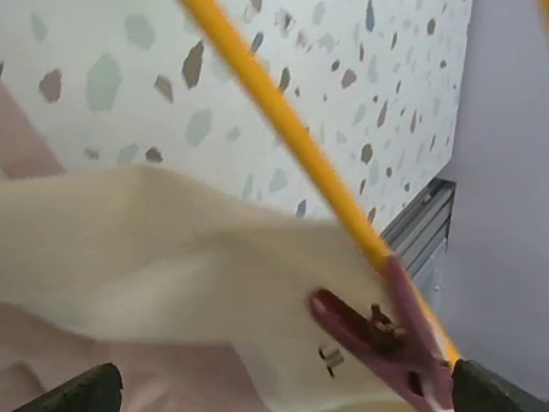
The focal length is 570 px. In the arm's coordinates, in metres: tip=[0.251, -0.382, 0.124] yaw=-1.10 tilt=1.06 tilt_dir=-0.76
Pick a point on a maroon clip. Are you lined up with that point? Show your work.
Maroon clip: pixel (400, 352)
Spot straight below the gripper: (165, 319)
Offset right in the picture ≈ 0.025 m
Offset up in the picture ≈ -0.002 m
Picture right, in the arm's axes = (cos(yaw), sin(yaw)) = (cos(-1.10), sin(-1.10)) = (0.454, -0.891)
Picture up, in the arm's axes = (-sin(yaw), cos(yaw)) = (0.891, 0.454)
Move = offset right × picture right + offset up × picture up = 0.025 × (0.454, -0.891) + (-0.002) × (0.891, 0.454) = (0.010, -0.023) m
New position = tip + move = (0.251, -0.382) + (0.010, -0.023) = (0.261, -0.405) m
Distance to move = √(0.010² + (-0.023)²) = 0.025 m
Lined up (within 0.02 m)? 0.025 ≥ 0.02, so no
